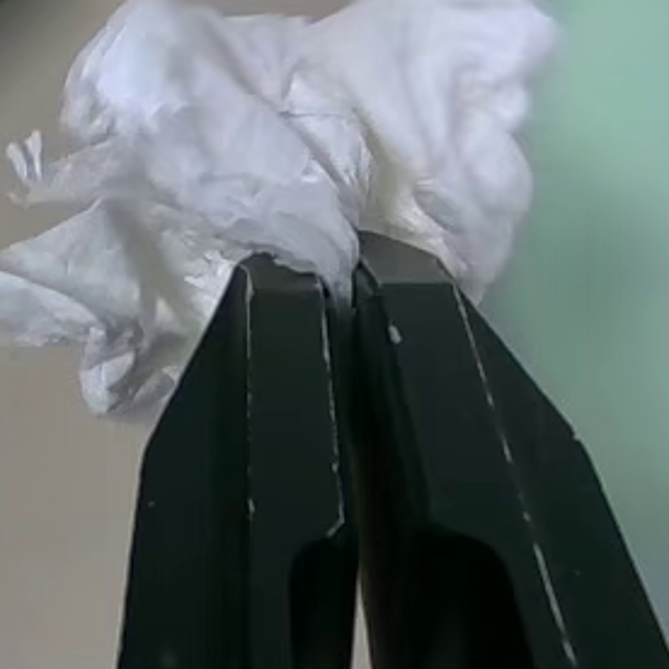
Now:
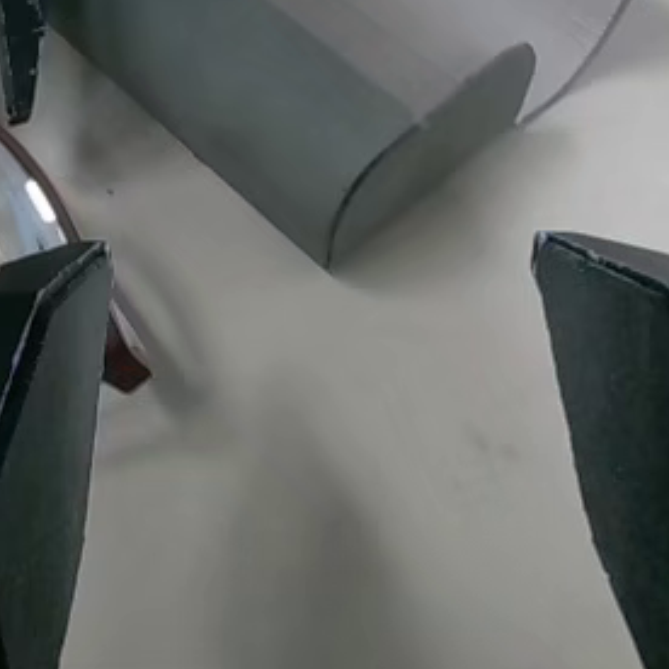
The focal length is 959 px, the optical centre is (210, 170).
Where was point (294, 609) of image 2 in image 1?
out of view
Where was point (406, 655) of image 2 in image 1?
out of view
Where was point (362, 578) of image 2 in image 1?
out of view
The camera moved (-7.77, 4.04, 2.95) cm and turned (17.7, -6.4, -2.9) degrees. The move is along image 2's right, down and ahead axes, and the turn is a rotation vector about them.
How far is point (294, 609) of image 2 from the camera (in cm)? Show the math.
In image 1: out of view, so can't triangulate
Depth by eye ≈ 13.2 cm
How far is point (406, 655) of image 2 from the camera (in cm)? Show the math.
In image 1: out of view, so can't triangulate
Depth by eye ≈ 12.9 cm
